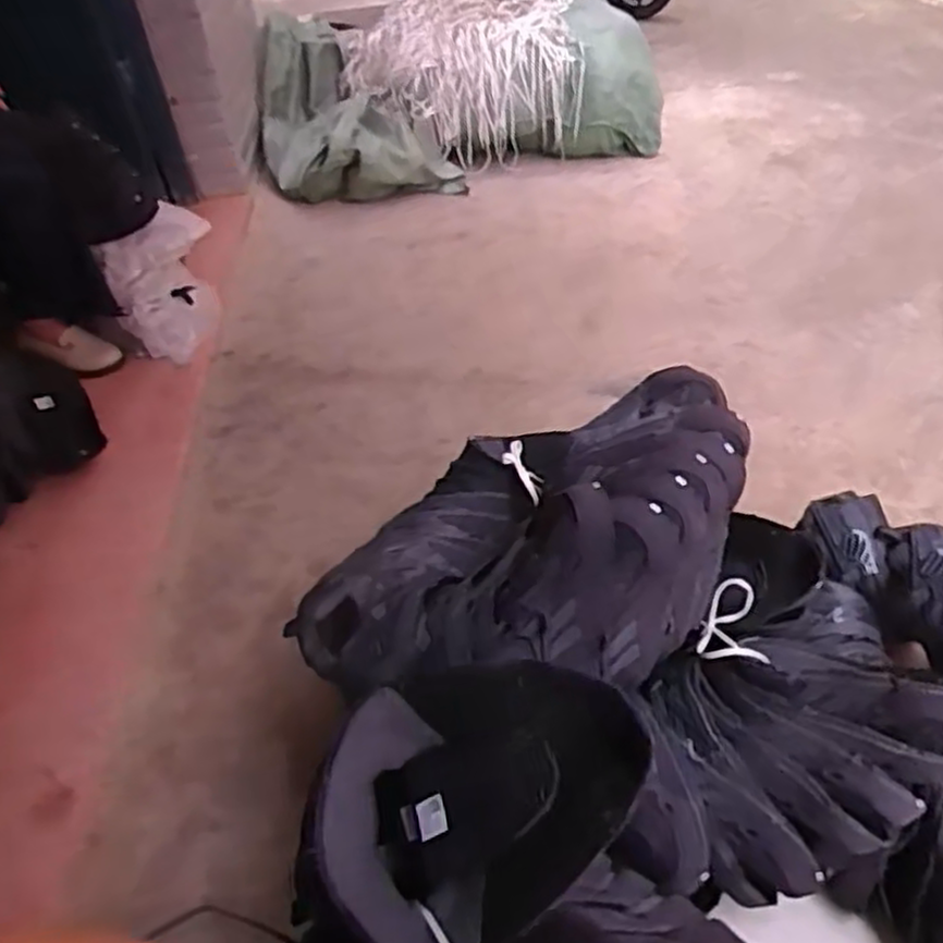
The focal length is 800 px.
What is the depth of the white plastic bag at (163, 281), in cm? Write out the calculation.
Edges: (159, 200), (158, 359)
True size ≈ 31.6 cm
Size in pixels = √((159 - 158)² + (359 - 200)²) = 159 px
Depth = focal length × true size / size in pixels = 800 × 31.6 / 159 = 159.0 cm
